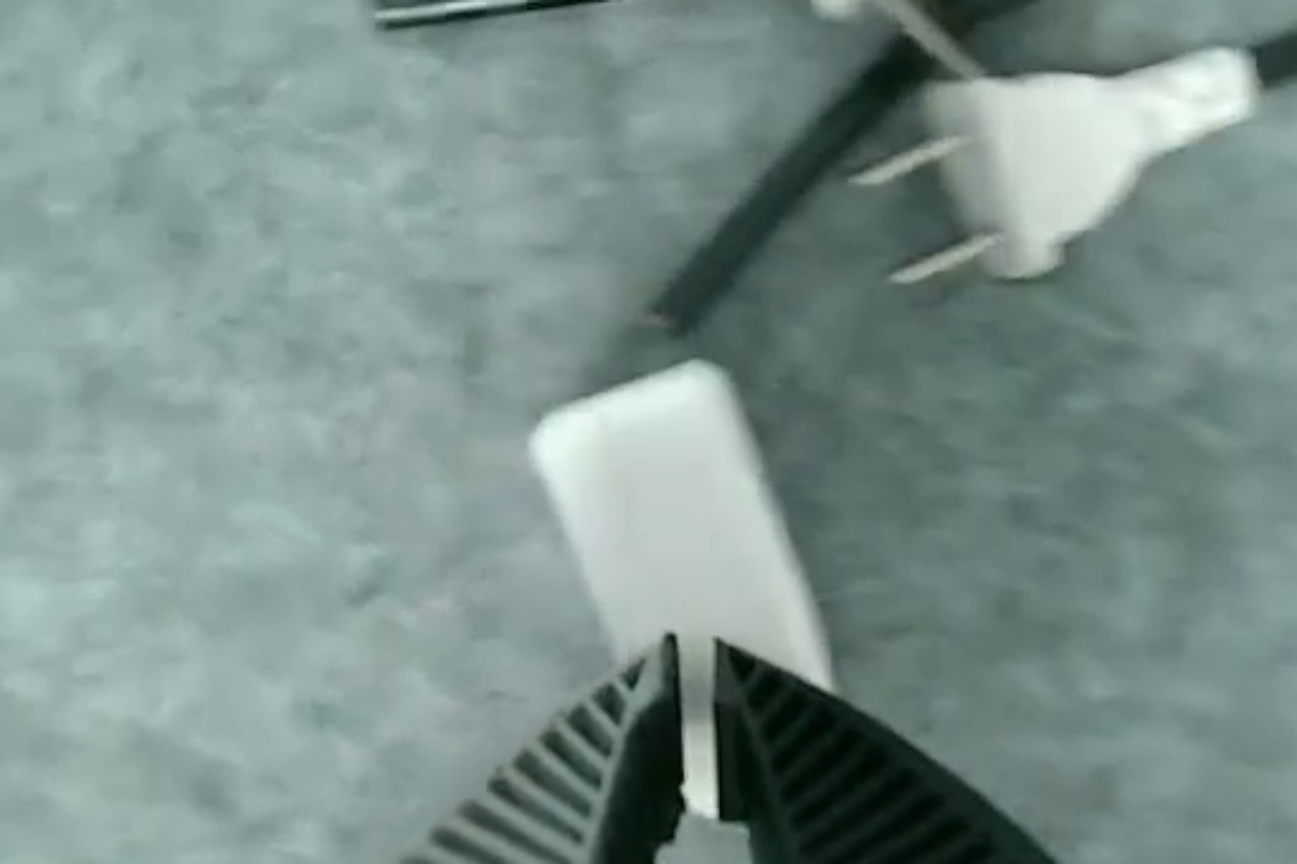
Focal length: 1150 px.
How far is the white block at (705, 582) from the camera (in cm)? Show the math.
Physical span ≈ 2.4 cm
Endpoints: (604, 625), (792, 547)
Span in pixels = √((792 - 604)² + (625 - 547)²) = 204 px
Depth = focal length · physical span / span in pixels = 1150 · 2.4 / 204 = 13.5 cm
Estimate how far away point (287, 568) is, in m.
0.136
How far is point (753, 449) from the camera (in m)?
0.135
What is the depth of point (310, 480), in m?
0.135
